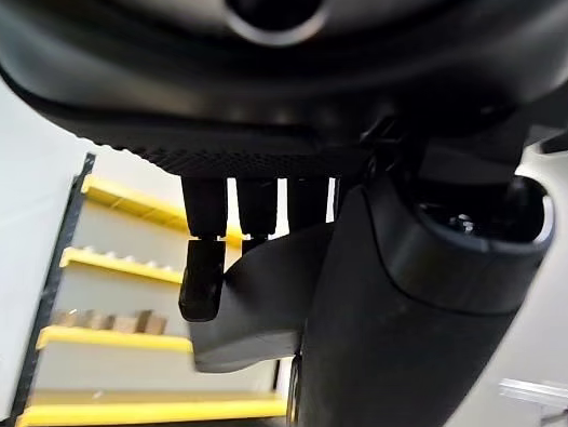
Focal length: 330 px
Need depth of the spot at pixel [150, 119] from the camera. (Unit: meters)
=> 0.063 m
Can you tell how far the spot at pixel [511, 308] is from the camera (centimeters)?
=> 6.5 cm
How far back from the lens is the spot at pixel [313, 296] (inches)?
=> 3.5 in
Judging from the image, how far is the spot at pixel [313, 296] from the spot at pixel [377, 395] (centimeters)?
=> 2.9 cm
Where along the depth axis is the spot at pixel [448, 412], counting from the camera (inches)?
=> 3.0 in
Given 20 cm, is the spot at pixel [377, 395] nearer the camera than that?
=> yep
